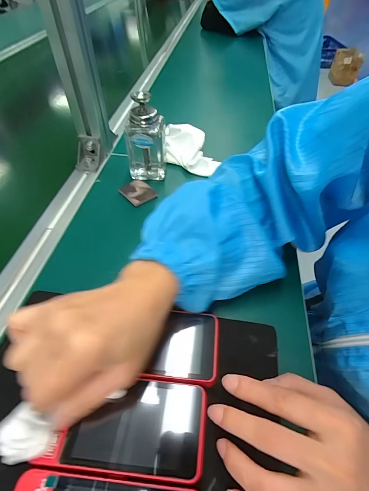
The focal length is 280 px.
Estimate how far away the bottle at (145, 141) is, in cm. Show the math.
Edges: (144, 91), (145, 180)
Actual size ≈ 13.1 cm
Size in the image = sqrt((145 - 144)^2 + (180 - 91)^2) = 89 px
Depth = focal length * actual size / size in the image = 280 * 13.1 / 89 = 41.2 cm
